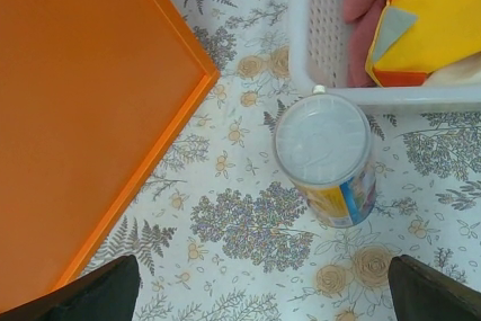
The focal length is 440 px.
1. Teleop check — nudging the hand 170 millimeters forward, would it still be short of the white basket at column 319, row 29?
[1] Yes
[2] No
1
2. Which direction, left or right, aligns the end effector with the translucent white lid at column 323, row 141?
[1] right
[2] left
1
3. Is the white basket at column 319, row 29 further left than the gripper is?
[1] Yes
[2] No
2
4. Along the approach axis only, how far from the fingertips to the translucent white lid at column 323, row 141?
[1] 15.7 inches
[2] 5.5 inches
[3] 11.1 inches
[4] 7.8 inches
2
